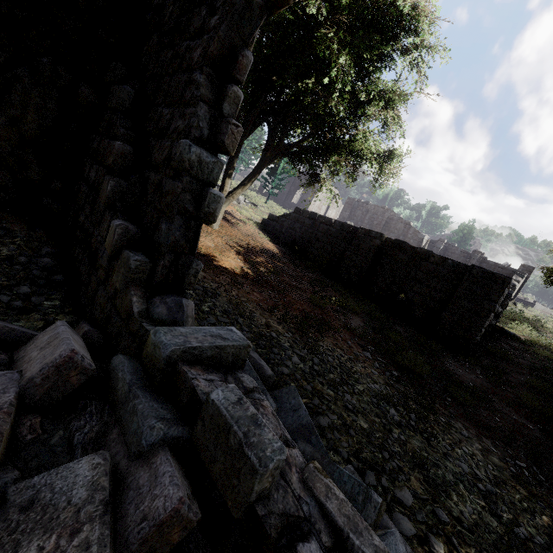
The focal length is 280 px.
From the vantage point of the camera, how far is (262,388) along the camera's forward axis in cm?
359

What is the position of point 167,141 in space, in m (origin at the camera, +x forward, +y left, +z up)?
(3.41, 1.35, 1.67)

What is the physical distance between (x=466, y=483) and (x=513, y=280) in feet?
105

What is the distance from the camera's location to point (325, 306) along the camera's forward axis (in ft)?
29.2

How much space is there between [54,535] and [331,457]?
3227 millimetres

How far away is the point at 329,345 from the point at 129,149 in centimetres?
554

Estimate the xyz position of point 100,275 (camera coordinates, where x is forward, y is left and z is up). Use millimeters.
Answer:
(3484, 2216, 16)

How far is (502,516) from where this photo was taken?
386 centimetres

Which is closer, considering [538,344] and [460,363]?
[460,363]

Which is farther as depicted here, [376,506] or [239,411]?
[376,506]

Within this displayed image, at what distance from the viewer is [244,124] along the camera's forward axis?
10.5 m

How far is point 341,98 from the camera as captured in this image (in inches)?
359

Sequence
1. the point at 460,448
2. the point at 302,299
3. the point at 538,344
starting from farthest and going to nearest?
1. the point at 538,344
2. the point at 302,299
3. the point at 460,448

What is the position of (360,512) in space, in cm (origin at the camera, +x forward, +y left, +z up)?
(216, -66, -185)

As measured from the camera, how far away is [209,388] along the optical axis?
186cm

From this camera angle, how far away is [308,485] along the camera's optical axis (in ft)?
5.73

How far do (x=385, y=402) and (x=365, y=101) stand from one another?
380 inches

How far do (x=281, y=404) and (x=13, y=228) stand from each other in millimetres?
5239

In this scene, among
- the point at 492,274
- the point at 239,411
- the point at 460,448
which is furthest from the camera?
the point at 492,274

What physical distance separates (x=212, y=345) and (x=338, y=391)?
3.52 m

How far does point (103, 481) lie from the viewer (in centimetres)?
128

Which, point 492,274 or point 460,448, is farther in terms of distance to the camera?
point 492,274

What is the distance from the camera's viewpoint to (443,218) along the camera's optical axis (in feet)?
222
